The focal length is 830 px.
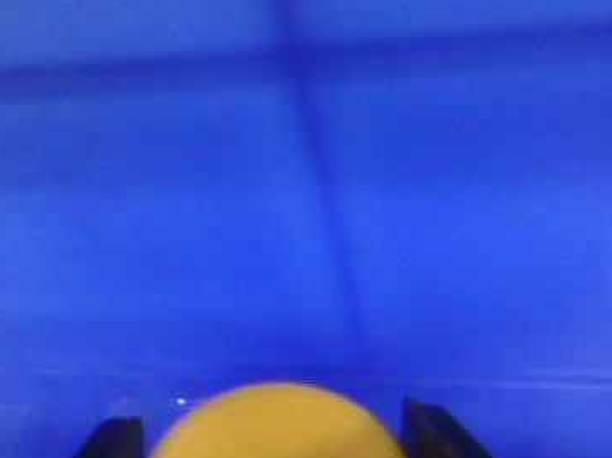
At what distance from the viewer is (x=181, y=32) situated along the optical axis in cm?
12.6

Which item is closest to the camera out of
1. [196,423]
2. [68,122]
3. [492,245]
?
[196,423]

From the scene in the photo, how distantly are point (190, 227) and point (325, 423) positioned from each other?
0.082 meters

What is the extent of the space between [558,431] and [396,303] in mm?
63

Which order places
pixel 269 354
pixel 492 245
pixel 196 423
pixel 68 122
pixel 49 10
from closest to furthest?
pixel 196 423 < pixel 49 10 < pixel 68 122 < pixel 492 245 < pixel 269 354

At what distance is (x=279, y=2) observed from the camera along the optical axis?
12.1 cm

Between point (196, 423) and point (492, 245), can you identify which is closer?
point (196, 423)

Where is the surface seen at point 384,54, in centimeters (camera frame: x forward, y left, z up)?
(12.9, -1.2, 2.6)

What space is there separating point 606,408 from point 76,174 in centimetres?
15.0

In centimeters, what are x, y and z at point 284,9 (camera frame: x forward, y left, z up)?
(12.2, 0.3, 3.2)

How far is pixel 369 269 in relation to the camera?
0.183 metres

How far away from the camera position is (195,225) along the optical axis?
0.172 m

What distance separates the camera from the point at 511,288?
0.185m

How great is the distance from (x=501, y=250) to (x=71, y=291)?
0.102 metres

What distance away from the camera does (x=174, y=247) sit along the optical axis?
0.179 meters

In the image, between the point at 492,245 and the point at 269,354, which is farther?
the point at 269,354

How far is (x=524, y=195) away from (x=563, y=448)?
0.305 ft

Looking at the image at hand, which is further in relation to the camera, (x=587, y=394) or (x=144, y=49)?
(x=587, y=394)

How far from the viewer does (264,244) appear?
177 millimetres

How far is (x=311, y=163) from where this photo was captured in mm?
152

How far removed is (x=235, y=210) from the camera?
0.166 metres

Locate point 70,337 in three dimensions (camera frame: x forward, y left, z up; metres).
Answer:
(0.225, 0.065, -0.030)

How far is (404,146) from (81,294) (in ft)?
0.317
